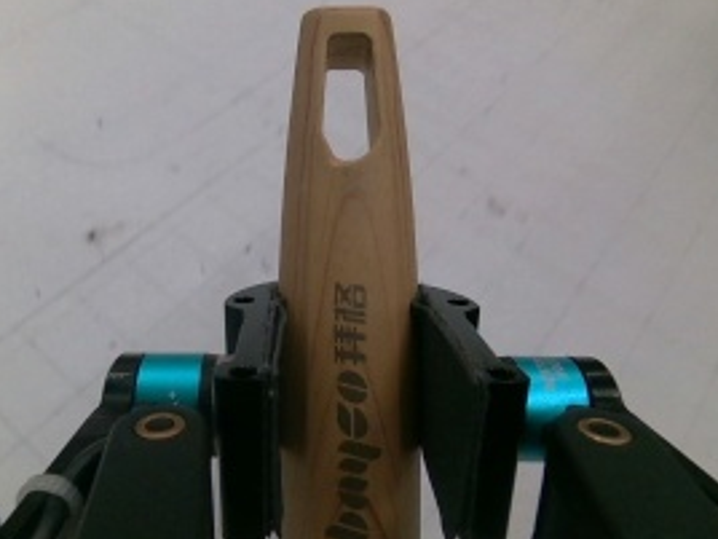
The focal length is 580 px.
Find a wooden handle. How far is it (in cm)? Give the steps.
Location: (346, 282)
Endpoints: (290, 317), (408, 317)
Span in pixels = 408 − 290 = 118 px
Real span ≈ 1.9 cm
Depth = focal length × real span ÷ span in pixels = 580 × 1.9 ÷ 118 = 9.3 cm
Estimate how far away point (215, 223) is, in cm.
20.4
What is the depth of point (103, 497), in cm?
5.9
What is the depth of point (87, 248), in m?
0.195
